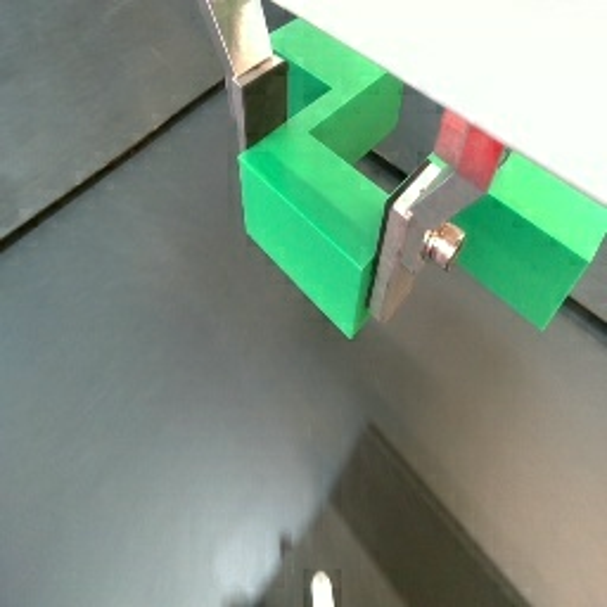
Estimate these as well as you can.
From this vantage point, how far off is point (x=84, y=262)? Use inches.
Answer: About 10.9 inches
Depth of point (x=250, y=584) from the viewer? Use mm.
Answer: About 182 millimeters
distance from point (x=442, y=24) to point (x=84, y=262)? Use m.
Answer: About 0.282 meters
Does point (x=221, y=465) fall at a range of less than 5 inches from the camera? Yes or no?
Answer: No
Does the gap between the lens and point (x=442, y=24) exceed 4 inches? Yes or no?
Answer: No
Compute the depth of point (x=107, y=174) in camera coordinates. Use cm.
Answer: About 31.9 centimeters
